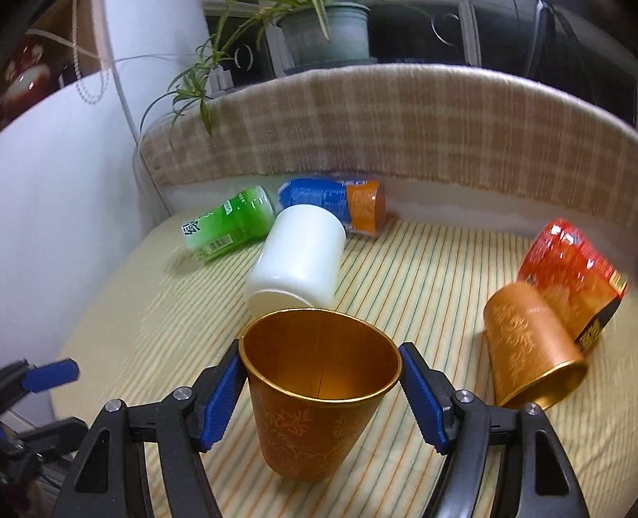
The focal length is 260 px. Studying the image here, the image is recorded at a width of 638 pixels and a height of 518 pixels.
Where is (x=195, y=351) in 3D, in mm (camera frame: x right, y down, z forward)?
(-119, 87, 214)

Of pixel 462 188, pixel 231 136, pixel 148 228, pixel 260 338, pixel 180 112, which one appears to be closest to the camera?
pixel 260 338

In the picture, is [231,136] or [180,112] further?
[231,136]

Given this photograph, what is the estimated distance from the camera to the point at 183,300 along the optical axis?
271 mm

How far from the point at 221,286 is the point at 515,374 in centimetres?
28.6

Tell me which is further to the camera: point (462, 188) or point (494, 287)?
point (462, 188)

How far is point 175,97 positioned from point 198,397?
36.3 centimetres

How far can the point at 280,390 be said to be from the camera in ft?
0.247

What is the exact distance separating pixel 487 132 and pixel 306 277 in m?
0.231

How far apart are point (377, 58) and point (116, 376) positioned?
56.6 centimetres

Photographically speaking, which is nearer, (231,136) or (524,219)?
(524,219)

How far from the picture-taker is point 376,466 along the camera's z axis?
12.0 centimetres

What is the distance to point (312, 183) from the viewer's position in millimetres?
288

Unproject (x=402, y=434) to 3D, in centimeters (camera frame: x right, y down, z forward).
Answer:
(5.5, 11.5, 13.4)

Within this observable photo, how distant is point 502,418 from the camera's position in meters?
0.057

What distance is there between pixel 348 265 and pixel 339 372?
0.151 m

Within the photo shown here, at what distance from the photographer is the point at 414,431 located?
133 millimetres

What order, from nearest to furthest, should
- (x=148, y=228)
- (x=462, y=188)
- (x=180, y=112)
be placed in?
(x=462, y=188), (x=180, y=112), (x=148, y=228)

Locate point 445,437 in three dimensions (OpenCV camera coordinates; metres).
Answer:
(0.038, 0.053, 0.056)

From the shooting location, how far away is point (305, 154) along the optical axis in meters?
0.307

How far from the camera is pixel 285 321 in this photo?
0.398ft

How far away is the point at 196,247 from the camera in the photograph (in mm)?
286

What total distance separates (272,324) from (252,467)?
115 millimetres
